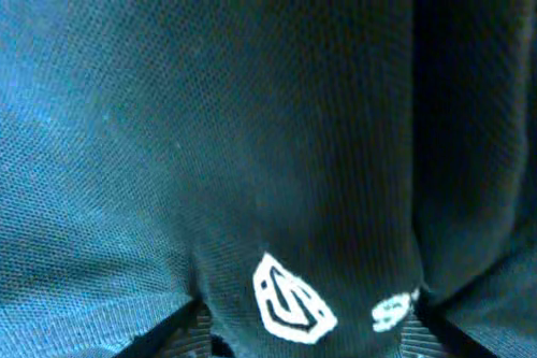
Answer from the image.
How far laterally do the gripper fingers have to travel to be aligned with the garment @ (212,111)? -> Left by 0.018 meters.
how far up or down should you move the gripper, in its own frame, to line up on the garment? -> Up by 0.057 meters.
